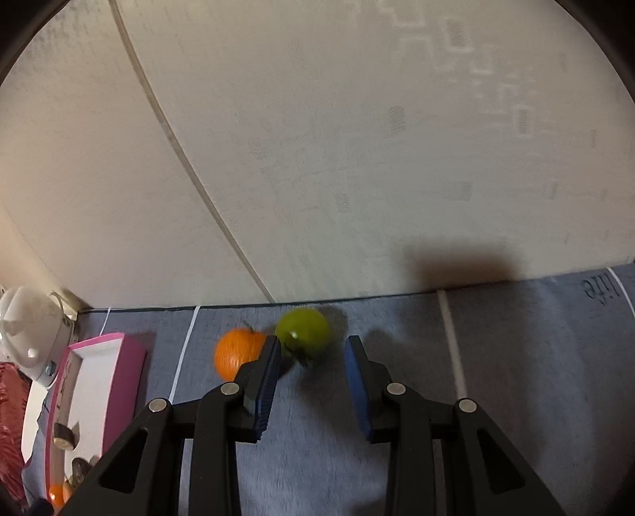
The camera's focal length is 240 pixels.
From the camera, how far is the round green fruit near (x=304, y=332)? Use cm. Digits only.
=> 14.8
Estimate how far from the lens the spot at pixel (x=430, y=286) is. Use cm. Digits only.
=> 17.0
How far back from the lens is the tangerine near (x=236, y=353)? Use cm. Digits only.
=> 13.8
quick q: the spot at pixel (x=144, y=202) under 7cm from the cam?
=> no
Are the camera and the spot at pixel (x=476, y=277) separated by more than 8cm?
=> yes
